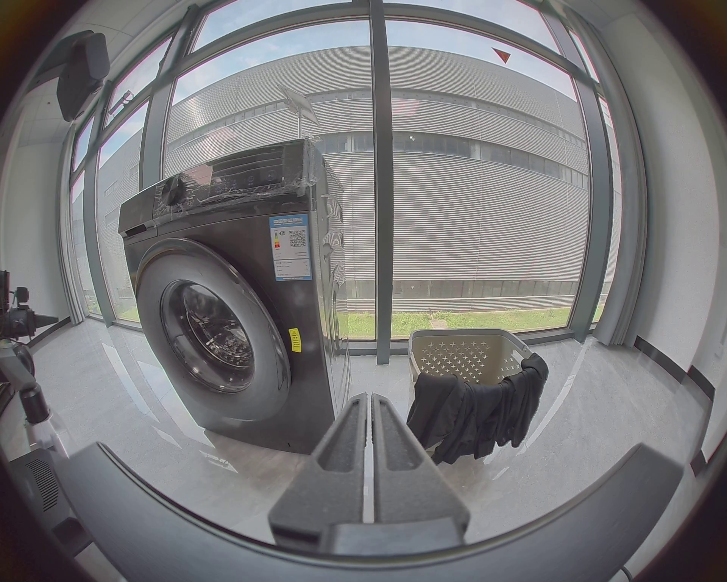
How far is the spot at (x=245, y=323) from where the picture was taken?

Around 0.323m.

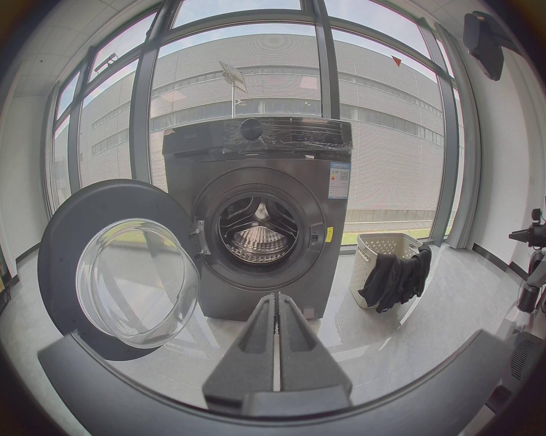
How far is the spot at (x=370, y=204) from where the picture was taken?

Around 1.119m.

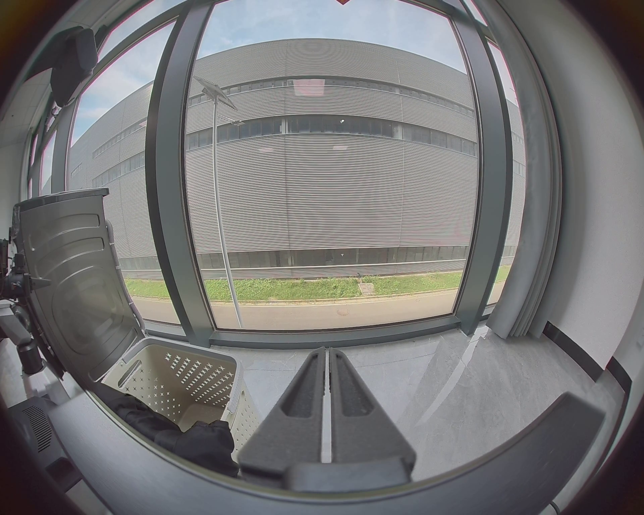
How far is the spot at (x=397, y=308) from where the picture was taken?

Around 0.870m.

